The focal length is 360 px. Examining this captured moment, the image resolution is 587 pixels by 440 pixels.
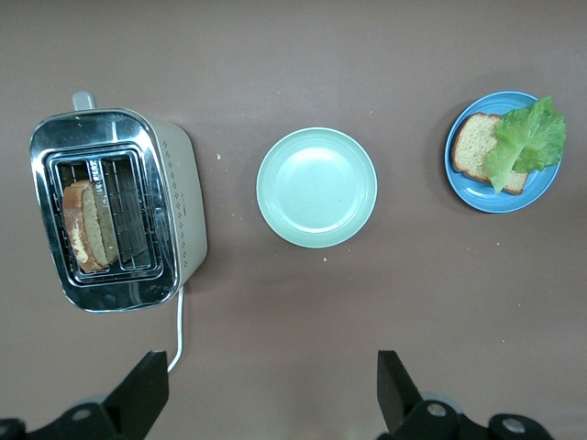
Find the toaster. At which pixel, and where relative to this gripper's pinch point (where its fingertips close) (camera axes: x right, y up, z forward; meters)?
(179,211), offset (-0.142, 0.079, 0.298)

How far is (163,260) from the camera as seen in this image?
1.445 ft

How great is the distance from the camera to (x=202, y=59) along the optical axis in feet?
1.868

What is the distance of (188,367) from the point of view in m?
0.666

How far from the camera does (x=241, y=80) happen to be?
1.891 ft

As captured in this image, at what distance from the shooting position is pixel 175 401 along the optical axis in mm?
679

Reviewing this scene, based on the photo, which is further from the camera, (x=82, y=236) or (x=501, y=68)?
(x=501, y=68)

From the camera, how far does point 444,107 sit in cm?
59.3

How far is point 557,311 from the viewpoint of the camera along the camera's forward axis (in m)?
0.662

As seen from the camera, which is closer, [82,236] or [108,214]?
[82,236]

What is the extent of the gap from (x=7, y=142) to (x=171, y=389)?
0.518 m

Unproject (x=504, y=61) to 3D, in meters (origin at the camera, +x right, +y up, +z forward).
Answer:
(0.345, 0.268, 0.582)

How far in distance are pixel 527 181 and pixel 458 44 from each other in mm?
258

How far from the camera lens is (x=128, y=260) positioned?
0.455 m

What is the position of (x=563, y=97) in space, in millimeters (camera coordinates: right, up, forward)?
(451, 214, 595)

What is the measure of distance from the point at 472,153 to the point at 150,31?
0.557 m

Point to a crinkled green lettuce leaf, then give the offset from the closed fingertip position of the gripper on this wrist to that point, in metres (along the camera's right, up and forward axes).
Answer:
(527, 137), offset (0.379, 0.200, 0.398)

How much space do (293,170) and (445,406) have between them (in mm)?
515

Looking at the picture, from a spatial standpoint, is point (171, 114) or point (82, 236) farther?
point (171, 114)

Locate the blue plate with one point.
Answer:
(486,201)

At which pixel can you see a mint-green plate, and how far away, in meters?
(316, 188), 0.604 meters
